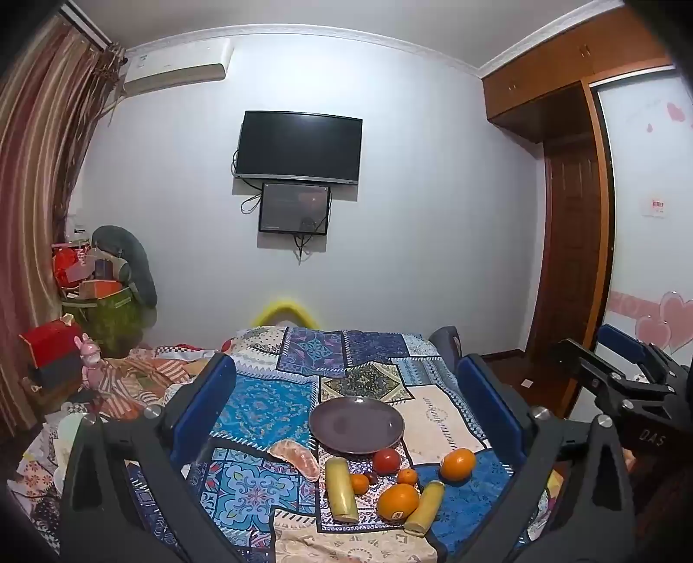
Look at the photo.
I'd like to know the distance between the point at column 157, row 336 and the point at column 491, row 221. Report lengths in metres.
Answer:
2.56 m
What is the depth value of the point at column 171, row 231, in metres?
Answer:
1.38 m
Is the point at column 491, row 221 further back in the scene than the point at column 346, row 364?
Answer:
Yes
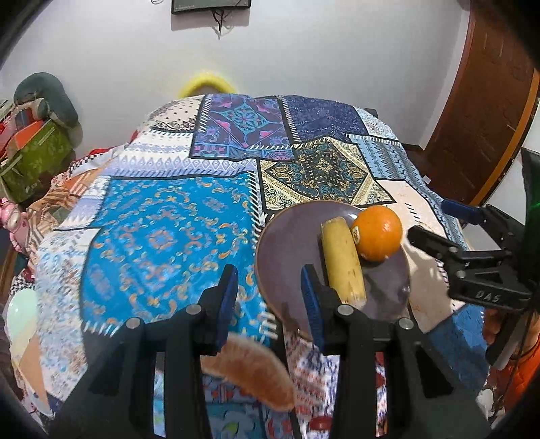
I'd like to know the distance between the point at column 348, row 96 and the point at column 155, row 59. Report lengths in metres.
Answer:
1.26 m
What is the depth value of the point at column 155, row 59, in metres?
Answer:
0.74 m
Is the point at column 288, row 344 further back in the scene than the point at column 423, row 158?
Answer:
No
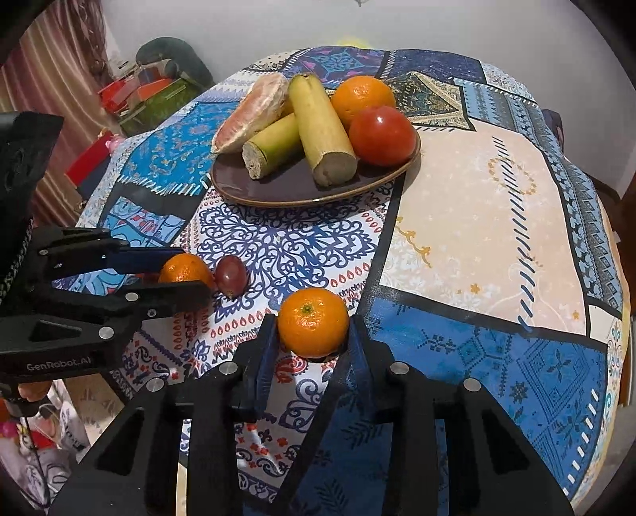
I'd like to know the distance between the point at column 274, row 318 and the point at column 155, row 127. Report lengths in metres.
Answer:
1.54 m
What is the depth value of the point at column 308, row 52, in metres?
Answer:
0.41 m
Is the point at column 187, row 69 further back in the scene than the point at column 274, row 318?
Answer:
Yes
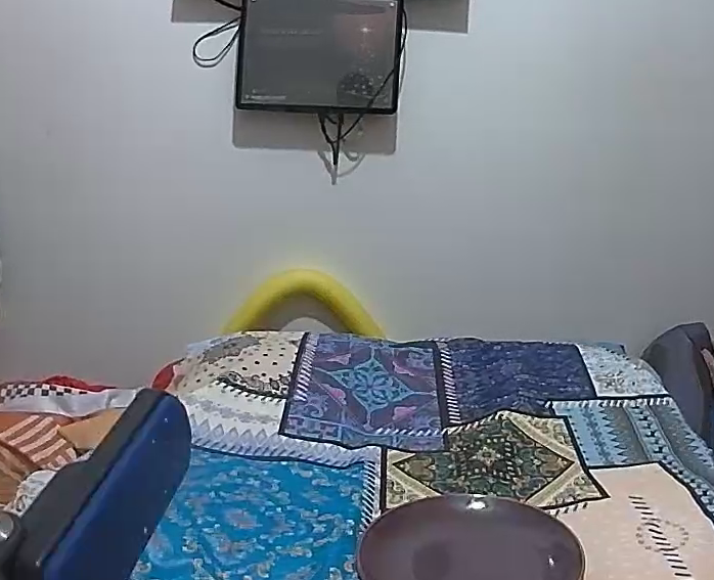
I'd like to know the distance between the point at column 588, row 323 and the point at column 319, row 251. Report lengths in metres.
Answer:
0.79 m
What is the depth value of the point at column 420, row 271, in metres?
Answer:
1.66 m
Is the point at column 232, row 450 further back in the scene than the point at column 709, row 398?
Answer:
No
